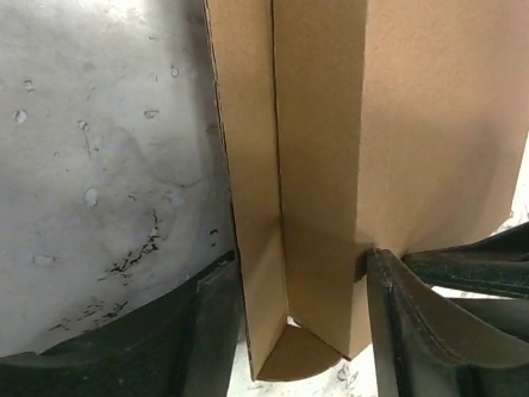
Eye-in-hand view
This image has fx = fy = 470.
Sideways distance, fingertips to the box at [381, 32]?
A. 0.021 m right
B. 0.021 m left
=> A.
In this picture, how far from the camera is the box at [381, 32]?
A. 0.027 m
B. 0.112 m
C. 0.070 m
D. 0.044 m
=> B.
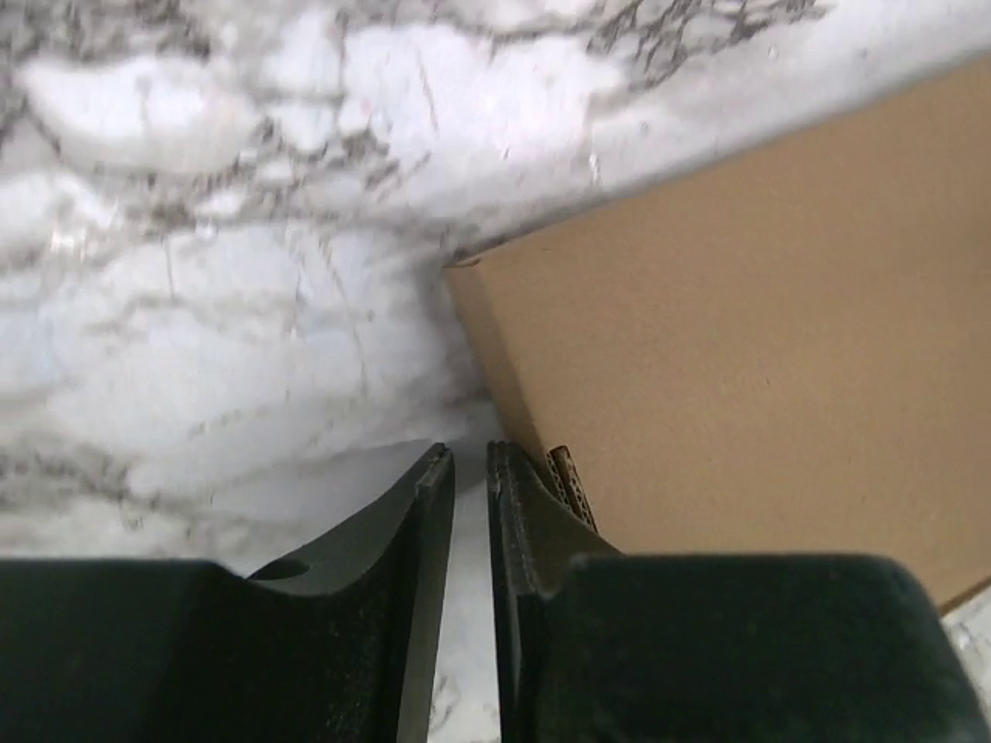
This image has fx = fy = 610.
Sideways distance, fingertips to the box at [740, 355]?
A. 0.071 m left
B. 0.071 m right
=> B.
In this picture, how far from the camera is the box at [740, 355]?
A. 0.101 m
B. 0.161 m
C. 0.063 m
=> B.
